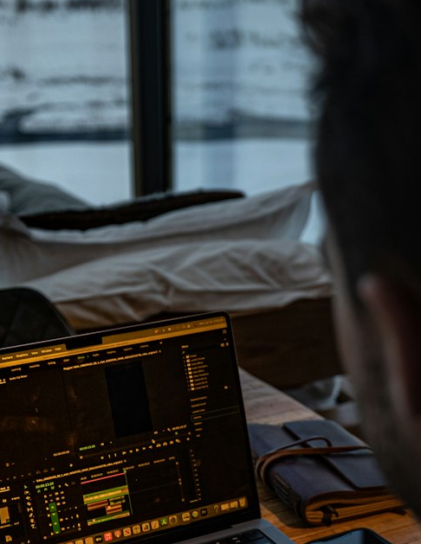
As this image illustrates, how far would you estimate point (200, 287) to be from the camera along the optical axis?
7.38 ft

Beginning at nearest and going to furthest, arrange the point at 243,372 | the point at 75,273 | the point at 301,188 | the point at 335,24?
the point at 335,24, the point at 243,372, the point at 75,273, the point at 301,188

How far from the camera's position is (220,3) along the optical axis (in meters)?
4.70

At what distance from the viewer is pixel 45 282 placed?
218 cm

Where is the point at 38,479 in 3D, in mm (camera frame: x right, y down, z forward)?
(-192, 231, 1066)

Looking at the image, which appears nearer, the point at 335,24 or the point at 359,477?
the point at 335,24

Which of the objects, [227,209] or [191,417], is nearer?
[191,417]

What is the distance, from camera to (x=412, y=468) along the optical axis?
1.61 feet

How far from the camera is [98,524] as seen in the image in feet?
3.55

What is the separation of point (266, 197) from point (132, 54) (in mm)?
2498

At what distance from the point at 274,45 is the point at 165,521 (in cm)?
375

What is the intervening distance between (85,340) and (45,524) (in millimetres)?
212

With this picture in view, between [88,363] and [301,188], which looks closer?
[88,363]

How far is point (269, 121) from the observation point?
15.4 ft

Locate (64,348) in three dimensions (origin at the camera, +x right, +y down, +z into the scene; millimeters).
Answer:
(-167, 89, 1107)

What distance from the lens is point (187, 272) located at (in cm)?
227

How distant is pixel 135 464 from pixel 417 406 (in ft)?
2.27

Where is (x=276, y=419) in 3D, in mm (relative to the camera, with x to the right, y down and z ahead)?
(103, 231, 1500)

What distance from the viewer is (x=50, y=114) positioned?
16.2 feet

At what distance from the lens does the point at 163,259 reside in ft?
7.50

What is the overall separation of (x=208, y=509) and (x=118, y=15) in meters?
4.08

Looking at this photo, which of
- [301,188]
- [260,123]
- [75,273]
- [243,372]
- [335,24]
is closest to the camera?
[335,24]

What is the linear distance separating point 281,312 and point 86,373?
1306mm
